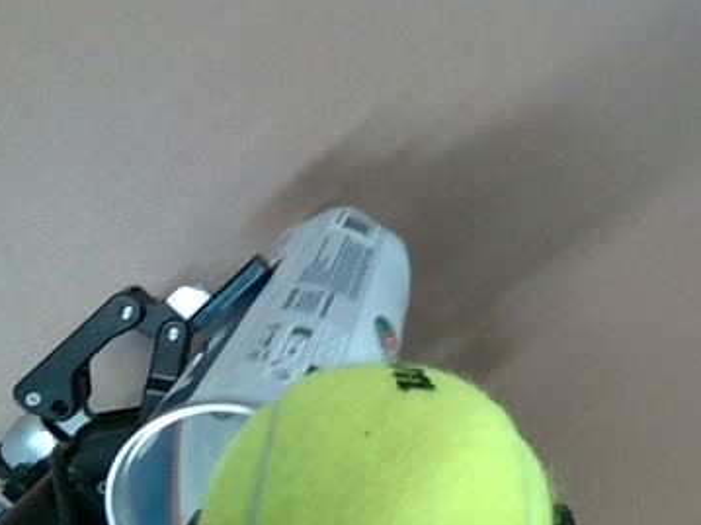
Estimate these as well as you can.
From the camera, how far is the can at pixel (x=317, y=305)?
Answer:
272 mm
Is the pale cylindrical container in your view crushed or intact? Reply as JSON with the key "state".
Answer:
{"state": "intact"}
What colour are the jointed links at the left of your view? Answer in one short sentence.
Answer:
The jointed links are black.
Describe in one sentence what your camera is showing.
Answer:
A yellow-green tennis ball is in the foreground, with a pale printed can and a black jointed mechanism behind it, against a plain greyish-brown surface.
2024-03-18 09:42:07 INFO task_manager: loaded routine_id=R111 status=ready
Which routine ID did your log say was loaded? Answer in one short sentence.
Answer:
The loaded routine ID was R111.
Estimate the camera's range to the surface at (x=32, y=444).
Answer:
366 mm
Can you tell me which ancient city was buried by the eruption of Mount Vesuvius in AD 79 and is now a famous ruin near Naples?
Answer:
Pompeii
